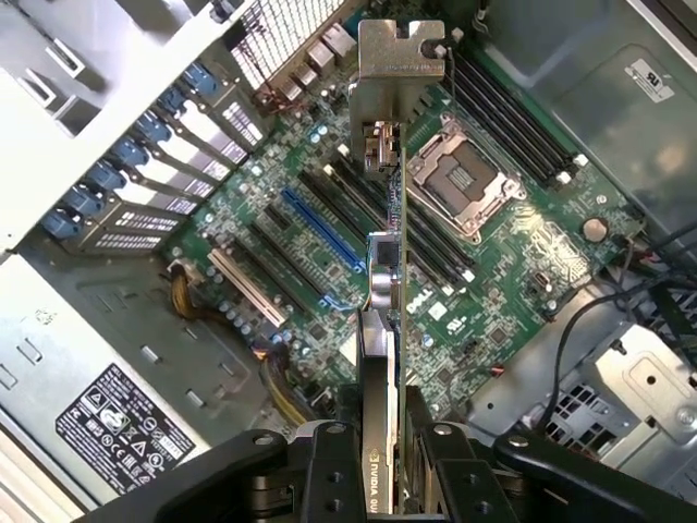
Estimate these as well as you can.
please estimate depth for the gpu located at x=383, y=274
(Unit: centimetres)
Roughly 16.5 centimetres
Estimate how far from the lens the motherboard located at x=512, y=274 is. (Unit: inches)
Roughly 14.7 inches
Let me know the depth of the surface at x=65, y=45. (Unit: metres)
Roughly 0.385 metres
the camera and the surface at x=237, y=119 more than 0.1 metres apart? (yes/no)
Yes
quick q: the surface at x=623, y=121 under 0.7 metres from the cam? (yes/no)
Yes
